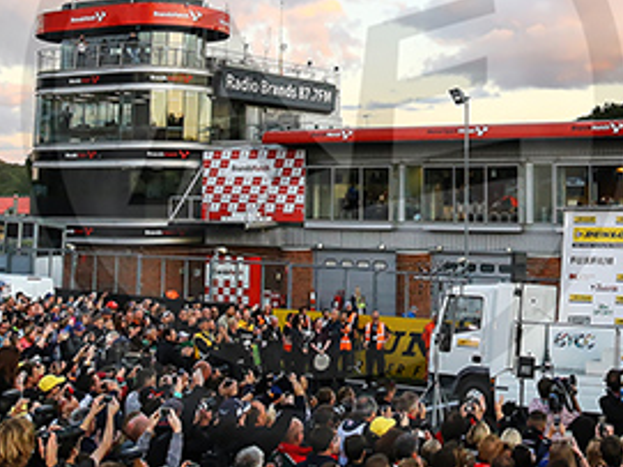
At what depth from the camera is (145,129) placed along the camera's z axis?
36.3 metres

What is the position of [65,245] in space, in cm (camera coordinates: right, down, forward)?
(-909, 34, 3434)

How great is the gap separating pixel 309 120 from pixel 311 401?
34689 mm

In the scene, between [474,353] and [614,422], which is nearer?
[614,422]

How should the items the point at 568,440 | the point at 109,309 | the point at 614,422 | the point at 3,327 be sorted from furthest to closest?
the point at 109,309 > the point at 3,327 > the point at 614,422 > the point at 568,440

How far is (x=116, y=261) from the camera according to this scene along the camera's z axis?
34.9 metres

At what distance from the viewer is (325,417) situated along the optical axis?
819 centimetres

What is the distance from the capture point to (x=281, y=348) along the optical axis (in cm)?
1972

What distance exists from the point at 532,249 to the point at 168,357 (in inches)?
628

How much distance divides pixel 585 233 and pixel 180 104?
2170cm

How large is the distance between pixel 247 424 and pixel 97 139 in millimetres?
30370

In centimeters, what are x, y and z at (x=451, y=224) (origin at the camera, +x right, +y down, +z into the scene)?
(448, -35, 2942)

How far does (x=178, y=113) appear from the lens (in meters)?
36.8

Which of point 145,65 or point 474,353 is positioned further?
point 145,65

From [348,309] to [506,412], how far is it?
1328cm

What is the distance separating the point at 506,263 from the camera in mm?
27265

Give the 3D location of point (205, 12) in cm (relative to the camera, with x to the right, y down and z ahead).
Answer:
(-446, -928, 3765)

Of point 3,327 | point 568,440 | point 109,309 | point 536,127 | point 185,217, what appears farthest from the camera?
point 185,217

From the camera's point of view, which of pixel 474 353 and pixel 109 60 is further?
pixel 109 60

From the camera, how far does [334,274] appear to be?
30.1m

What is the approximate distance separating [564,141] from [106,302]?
47.2 ft

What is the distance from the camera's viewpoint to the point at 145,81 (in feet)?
120

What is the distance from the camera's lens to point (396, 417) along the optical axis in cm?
917
